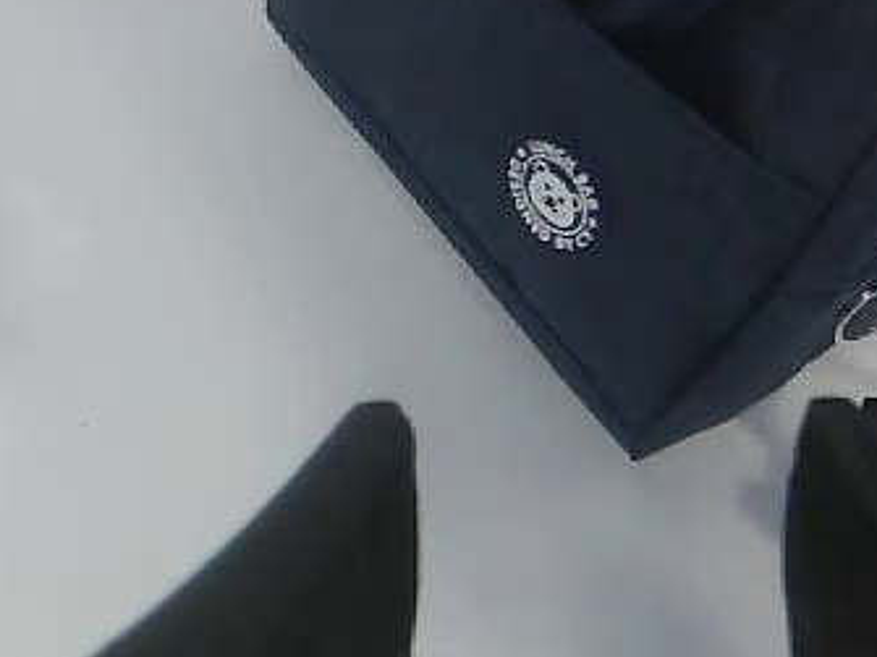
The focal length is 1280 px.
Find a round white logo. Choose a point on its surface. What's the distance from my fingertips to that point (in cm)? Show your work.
Where the fingertips would meet: at (604, 492), depth ≈ 12.0 cm
Round white logo: at (556, 197), depth ≈ 36.4 cm
Forward = object depth - fingertip depth = 36.4 - 12.0 = 24.4 cm
Right of the fingertips ≈ -0.9 cm
Down from the fingertips ≈ -1.9 cm
Straight-line distance = √(forward² + right² + down²) = √(24.4² + (-0.9)² + (-1.9)²) = 24.5 cm
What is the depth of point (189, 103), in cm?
43.1
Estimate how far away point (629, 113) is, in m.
0.330
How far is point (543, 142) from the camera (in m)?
0.358
